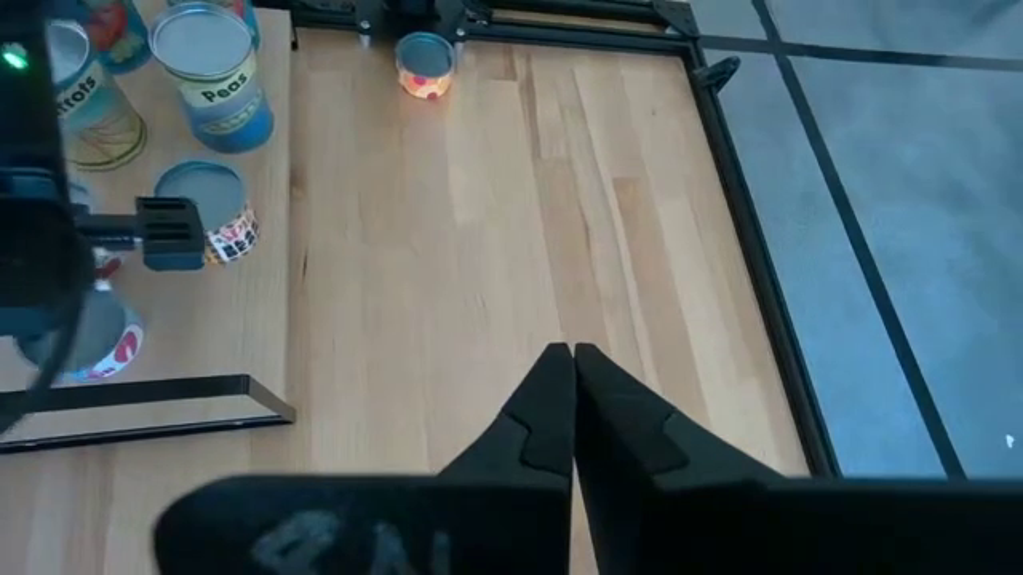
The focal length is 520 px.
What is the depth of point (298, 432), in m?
0.431
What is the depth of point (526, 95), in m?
0.618
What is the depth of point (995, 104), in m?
2.348
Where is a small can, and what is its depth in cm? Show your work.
Location: (200, 39)
Endpoints: (179, 94), (255, 56)
Apparent span = √((255 − 179)² + (94 − 56)²) = 85 px
Actual span ≈ 6.4 cm
Distance from the camera = focal length × actual span ÷ apparent span = 520 × 6.4 ÷ 85 = 39.2 cm
